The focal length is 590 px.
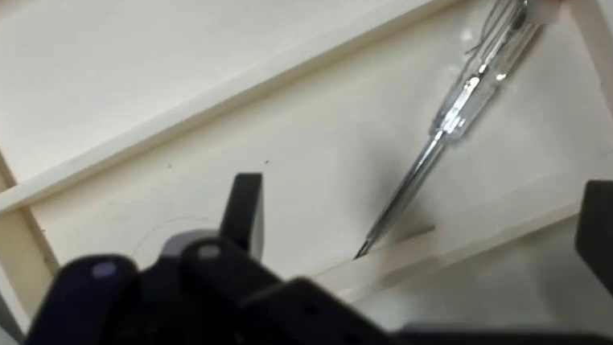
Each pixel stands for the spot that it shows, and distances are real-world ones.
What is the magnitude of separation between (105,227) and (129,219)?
0.037 ft

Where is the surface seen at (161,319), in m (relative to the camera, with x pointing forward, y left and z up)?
(0.114, 0.027, -0.028)

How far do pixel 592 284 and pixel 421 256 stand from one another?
0.076m

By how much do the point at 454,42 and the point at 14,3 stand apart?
0.182 meters

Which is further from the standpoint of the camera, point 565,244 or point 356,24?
point 565,244

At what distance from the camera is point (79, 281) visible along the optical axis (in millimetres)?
106

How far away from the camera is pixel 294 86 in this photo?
241 mm

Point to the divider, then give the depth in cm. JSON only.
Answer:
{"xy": [272, 70], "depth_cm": 23.0}

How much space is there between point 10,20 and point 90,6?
36 millimetres

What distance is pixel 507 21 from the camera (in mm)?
220

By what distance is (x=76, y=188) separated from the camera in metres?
0.260

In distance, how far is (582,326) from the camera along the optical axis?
25.3cm

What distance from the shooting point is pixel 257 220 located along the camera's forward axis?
0.461 feet

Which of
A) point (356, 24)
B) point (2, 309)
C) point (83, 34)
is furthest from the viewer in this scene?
point (2, 309)

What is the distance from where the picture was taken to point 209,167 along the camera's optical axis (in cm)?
25.1

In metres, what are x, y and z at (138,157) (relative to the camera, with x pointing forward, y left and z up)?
(0.254, 0.072, 0.007)

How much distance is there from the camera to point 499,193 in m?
0.239

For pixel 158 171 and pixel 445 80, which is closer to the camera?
pixel 445 80

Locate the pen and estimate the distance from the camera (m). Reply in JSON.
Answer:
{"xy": [454, 111], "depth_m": 0.230}
